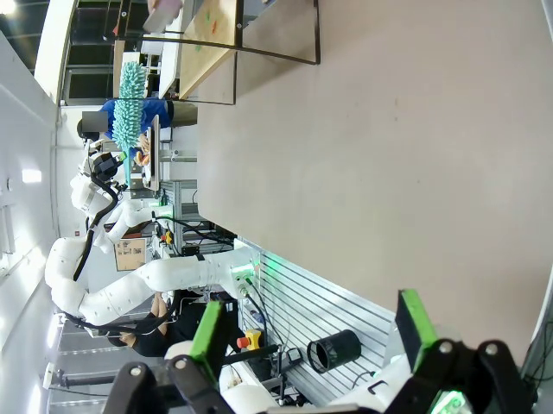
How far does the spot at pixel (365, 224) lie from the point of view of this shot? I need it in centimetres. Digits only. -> 45.3
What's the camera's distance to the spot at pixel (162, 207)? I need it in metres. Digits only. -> 2.501
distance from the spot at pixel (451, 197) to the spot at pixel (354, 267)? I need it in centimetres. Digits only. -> 20.4
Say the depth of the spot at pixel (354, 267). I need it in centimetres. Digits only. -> 48.0
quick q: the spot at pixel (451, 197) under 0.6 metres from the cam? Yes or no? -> Yes.
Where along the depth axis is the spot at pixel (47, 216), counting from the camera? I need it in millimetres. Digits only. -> 4582
